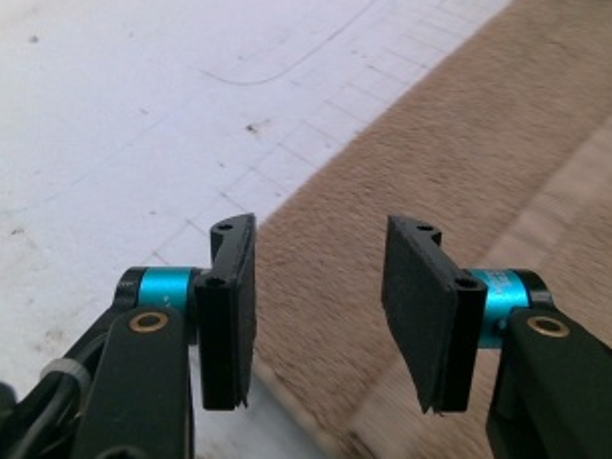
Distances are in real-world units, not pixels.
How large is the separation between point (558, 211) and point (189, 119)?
0.175m

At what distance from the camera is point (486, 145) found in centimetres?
21.4

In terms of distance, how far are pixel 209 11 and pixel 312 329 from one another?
0.223m

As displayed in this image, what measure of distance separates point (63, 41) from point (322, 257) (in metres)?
0.212

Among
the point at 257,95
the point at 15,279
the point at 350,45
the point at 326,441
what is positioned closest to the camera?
the point at 326,441

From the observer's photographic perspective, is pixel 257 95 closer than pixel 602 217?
No

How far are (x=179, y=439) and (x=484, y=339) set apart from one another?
0.058m

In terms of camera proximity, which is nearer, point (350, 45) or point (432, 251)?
point (432, 251)

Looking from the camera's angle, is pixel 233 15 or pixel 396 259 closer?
pixel 396 259

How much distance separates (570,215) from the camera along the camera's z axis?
0.192m

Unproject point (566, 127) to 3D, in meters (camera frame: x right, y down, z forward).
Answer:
(0.130, -0.051, 0.225)

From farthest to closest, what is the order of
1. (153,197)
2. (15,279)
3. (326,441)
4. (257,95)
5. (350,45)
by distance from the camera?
(350,45), (257,95), (153,197), (15,279), (326,441)

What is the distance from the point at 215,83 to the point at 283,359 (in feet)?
0.514

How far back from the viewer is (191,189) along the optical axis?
190mm

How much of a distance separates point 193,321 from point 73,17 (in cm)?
27.2

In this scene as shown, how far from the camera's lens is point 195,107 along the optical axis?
22.1 centimetres

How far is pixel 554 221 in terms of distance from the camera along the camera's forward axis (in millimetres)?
190

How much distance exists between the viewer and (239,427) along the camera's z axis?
135 millimetres

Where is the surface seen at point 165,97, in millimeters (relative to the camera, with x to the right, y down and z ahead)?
(-74, -70, 225)

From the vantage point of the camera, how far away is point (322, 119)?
0.220 meters

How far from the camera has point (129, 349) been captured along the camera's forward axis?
62 millimetres

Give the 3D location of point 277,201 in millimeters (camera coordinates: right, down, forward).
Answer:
(-13, -12, 189)

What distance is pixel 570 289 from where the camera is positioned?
6.69 inches
